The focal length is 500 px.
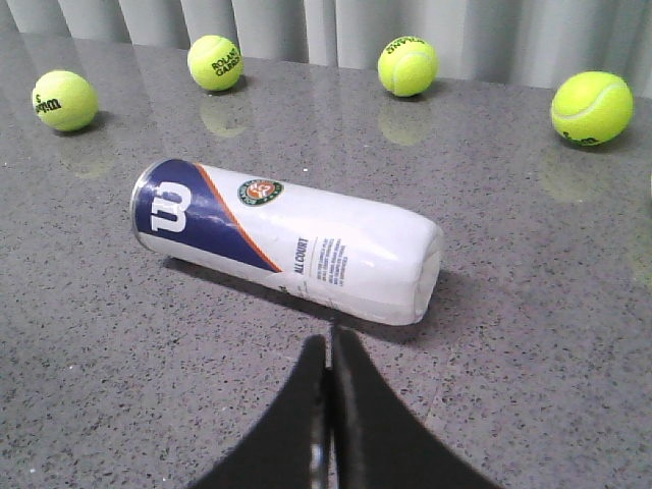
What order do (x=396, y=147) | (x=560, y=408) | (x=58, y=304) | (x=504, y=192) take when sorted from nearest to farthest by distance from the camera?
(x=560, y=408)
(x=58, y=304)
(x=504, y=192)
(x=396, y=147)

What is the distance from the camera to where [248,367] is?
12.14 inches

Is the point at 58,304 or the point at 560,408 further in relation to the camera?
the point at 58,304

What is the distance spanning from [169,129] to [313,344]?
20.69 inches

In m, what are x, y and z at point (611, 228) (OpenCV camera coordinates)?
(0.221, -0.003, 0.386)

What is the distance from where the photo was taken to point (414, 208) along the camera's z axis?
42.6cm

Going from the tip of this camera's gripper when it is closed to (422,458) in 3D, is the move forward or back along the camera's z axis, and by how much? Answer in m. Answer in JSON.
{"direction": "back", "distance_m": 0.050}

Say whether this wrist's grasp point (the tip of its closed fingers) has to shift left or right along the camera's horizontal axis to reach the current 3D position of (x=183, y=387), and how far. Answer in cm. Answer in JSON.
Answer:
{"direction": "left", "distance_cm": 8.6}

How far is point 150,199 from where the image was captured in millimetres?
337

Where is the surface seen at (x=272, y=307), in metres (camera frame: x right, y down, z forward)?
(-0.035, 0.051, 0.347)

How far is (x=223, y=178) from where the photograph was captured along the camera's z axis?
0.34 meters

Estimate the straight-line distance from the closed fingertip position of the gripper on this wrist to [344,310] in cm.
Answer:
18.5

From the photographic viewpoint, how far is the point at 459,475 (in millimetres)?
63

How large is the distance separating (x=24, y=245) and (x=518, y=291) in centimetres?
39.2

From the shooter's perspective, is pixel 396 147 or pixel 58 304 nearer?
pixel 58 304

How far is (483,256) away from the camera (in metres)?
0.37

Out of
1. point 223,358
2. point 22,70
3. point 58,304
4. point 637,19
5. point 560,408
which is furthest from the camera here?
point 22,70

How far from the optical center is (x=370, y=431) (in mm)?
74

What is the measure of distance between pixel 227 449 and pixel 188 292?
12.9 cm

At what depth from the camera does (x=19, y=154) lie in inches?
21.86

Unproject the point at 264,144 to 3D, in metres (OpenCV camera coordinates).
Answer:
(-0.063, -0.095, 0.538)

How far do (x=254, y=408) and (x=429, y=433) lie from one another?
0.23 metres

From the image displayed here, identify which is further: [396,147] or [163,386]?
[396,147]

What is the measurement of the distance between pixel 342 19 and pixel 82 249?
0.45m

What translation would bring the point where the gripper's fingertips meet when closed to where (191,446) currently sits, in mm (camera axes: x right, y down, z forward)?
(-74, 83, 154)

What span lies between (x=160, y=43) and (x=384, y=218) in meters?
0.72

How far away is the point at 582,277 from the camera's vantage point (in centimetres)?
34.8
